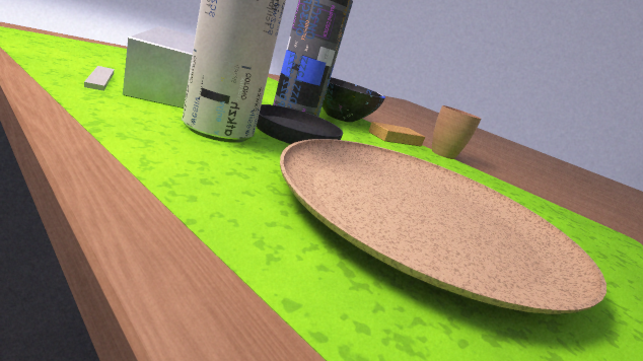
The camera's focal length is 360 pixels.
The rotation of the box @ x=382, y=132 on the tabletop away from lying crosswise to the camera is 31 deg.
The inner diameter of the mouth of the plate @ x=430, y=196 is 7.6 inches.
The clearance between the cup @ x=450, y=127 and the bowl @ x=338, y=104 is 2.7 inches.
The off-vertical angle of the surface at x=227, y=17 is 0 deg.
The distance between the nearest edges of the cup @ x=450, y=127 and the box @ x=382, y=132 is 0.4 inches.
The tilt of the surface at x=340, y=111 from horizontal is 46 deg.
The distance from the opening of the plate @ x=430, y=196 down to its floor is 0.4 inches.
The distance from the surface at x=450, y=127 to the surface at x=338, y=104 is 5.3 inches.
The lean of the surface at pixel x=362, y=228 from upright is 90 deg.
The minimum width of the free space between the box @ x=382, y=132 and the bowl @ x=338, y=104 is 0.6 inches.
